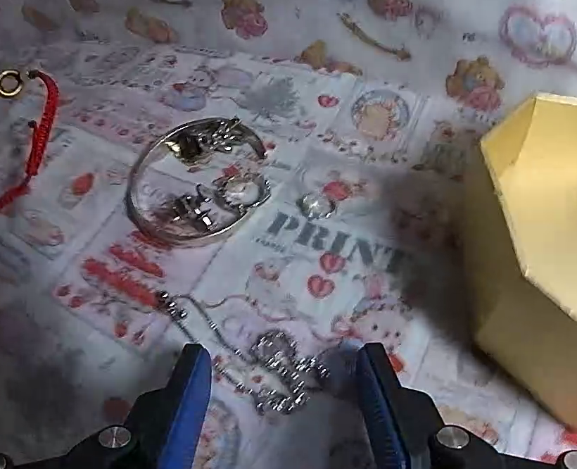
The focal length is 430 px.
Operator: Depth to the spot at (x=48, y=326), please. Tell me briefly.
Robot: Around 5.4 inches.
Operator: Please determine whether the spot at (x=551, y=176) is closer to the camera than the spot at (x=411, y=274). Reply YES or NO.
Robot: NO
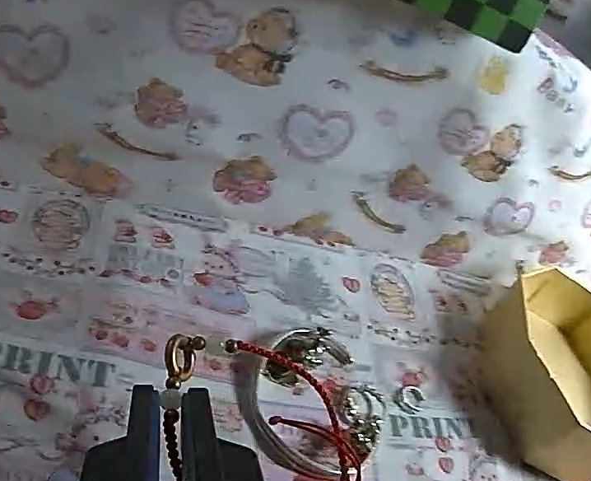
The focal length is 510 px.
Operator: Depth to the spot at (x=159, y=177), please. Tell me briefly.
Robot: Around 9.3 inches.
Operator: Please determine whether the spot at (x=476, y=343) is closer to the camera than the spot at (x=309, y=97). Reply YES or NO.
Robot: NO
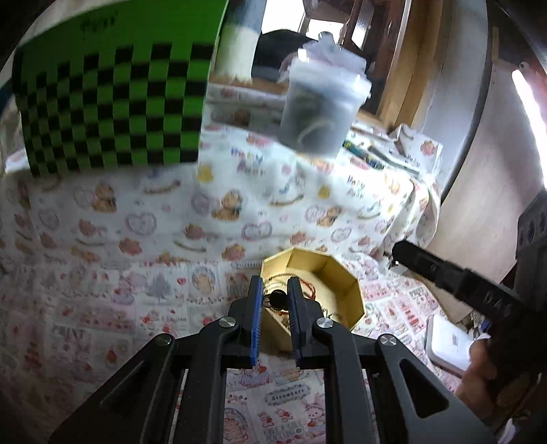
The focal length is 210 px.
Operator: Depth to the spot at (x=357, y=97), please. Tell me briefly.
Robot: Around 6.9 inches.
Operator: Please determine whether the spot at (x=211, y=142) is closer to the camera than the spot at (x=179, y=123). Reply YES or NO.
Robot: NO
